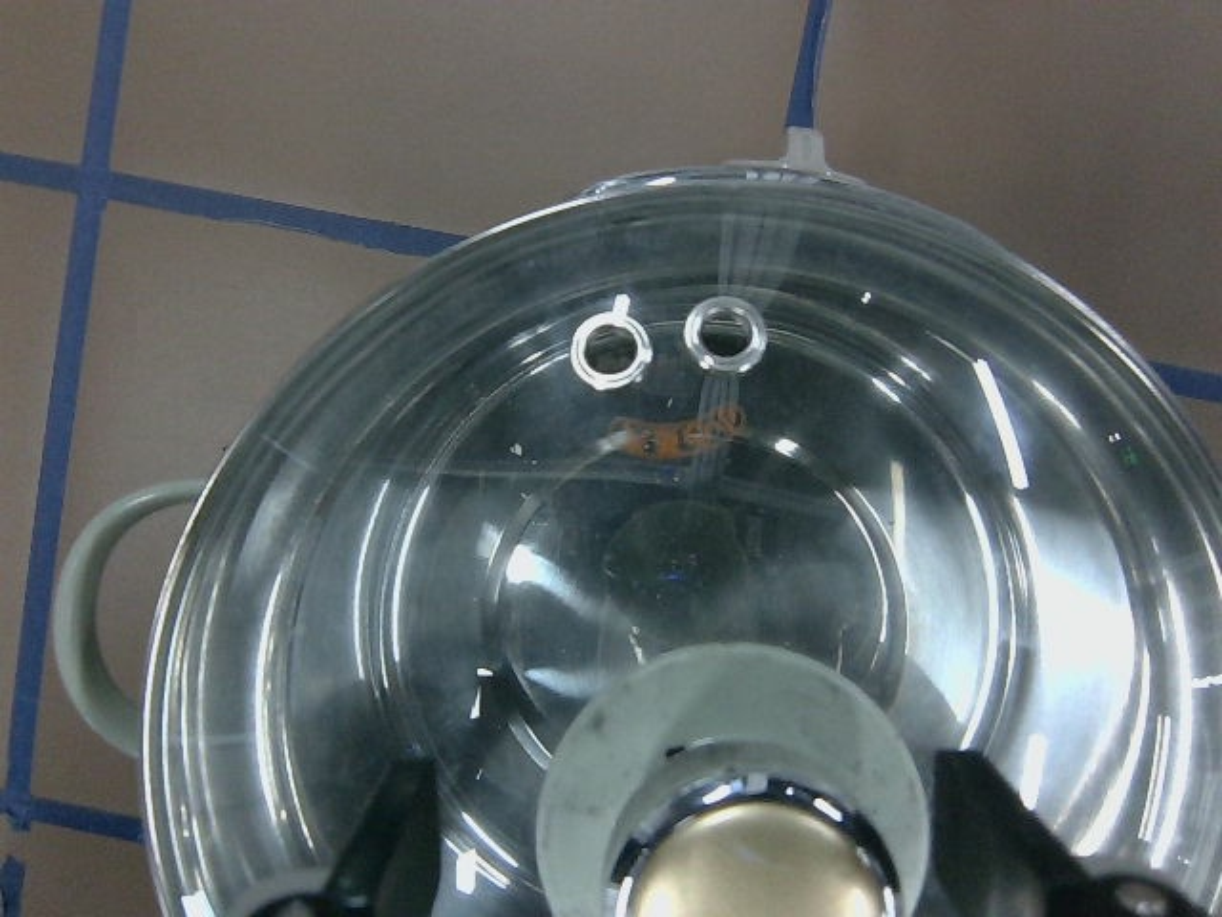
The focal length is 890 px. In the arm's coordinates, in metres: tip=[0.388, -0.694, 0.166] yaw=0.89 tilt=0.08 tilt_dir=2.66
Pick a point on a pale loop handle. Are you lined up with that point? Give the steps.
Pale loop handle: pixel (100, 698)
Spot straight below the gripper: (680, 781)
Offset right in the image ~ -0.131 m
Offset up in the image ~ 0.006 m
Image right, in the arm's axes = (cos(yaw), sin(yaw)) = (cos(0.89), sin(0.89)) = (0.629, 0.777)
Image up, in the arm's axes = (-sin(yaw), cos(yaw)) = (-0.777, 0.629)
Move = offset right * image right + offset up * image up = -0.131 * (0.629, 0.777) + 0.006 * (-0.777, 0.629) = (-0.087, -0.098) m
Target = tip + move = (0.388, -0.694) + (-0.087, -0.098) = (0.301, -0.792) m
Length of the move = sqrt((-0.087)**2 + (-0.098)**2) = 0.131 m
Lined up (within 0.02 m)? 0.131 >= 0.02, so no
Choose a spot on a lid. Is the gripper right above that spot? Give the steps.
Lid: pixel (642, 440)
Spot straight below the gripper: (680, 781)
Offset right in the image ~ -0.006 m
Offset up in the image ~ 0.062 m
Image right, in the arm's axes = (cos(yaw), sin(yaw)) = (cos(0.89), sin(0.89)) = (0.629, 0.777)
Image up, in the arm's axes = (-sin(yaw), cos(yaw)) = (-0.777, 0.629)
Move = offset right * image right + offset up * image up = -0.006 * (0.629, 0.777) + 0.062 * (-0.777, 0.629) = (-0.052, 0.034) m
Target = tip + move = (0.388, -0.694) + (-0.052, 0.034) = (0.336, -0.660) m
Length of the move = sqrt((-0.052)**2 + 0.034**2) = 0.062 m
Lined up (within 0.02 m)? 0.062 >= 0.02, so no
